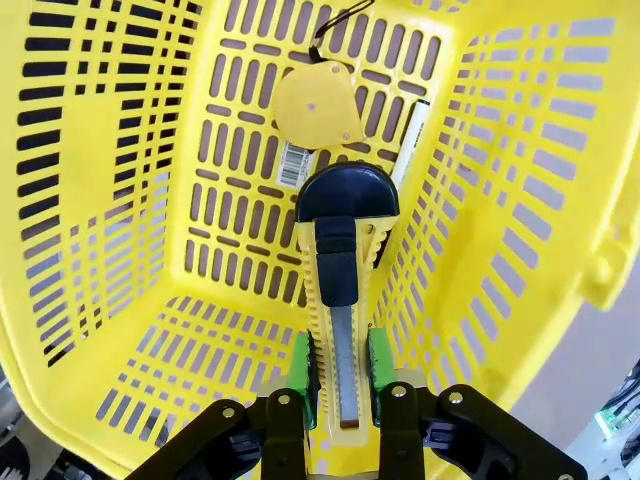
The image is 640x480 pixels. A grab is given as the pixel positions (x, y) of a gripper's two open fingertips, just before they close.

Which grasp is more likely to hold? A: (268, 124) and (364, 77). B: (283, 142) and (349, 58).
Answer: A

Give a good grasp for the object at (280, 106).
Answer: [[264, 118], [369, 95]]

